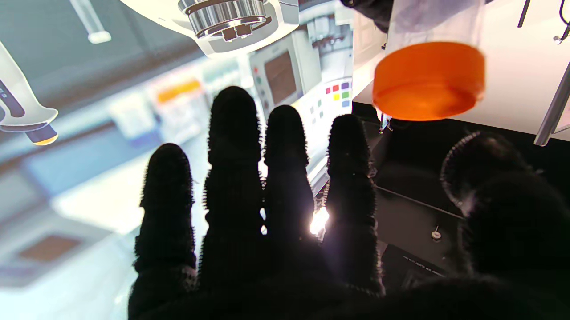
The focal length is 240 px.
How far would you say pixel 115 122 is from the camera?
50.8 centimetres

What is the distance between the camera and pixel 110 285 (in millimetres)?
567

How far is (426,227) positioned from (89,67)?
330.0 cm

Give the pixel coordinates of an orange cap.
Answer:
(428, 81)

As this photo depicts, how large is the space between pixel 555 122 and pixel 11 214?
4.220ft

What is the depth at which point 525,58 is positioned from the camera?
2729 mm

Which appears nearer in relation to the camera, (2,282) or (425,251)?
(2,282)

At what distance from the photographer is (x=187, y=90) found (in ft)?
2.00

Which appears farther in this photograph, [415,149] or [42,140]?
[415,149]

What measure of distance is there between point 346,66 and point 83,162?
1.19 meters

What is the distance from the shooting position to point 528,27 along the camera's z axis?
101.71 inches

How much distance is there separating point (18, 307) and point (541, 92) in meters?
4.36

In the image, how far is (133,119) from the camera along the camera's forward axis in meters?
0.53

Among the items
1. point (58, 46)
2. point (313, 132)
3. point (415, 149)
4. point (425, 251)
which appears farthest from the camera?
point (415, 149)

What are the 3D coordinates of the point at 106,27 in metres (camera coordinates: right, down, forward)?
(-0.341, -0.257, 0.464)

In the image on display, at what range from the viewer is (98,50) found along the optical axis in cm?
46.2

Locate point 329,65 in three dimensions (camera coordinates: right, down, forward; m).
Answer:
(0.234, -0.483, 1.224)

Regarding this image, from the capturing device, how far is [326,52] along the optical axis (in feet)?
3.86
